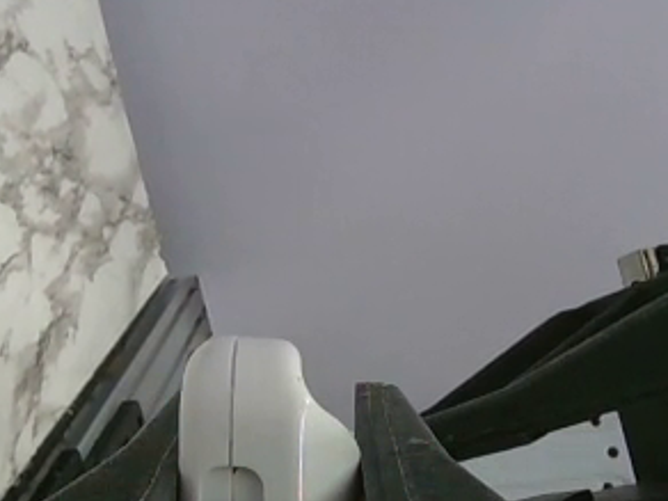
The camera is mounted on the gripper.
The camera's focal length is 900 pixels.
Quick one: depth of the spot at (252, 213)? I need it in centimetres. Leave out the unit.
77
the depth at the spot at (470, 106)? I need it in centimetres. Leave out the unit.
72
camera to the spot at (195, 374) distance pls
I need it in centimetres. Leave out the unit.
10
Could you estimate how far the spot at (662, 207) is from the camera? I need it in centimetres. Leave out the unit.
74
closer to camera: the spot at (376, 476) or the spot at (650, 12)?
spot at (376, 476)
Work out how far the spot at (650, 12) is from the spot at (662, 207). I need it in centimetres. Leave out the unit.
16
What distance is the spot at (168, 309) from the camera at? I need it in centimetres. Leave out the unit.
73
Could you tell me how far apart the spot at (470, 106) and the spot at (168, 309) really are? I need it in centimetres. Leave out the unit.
29
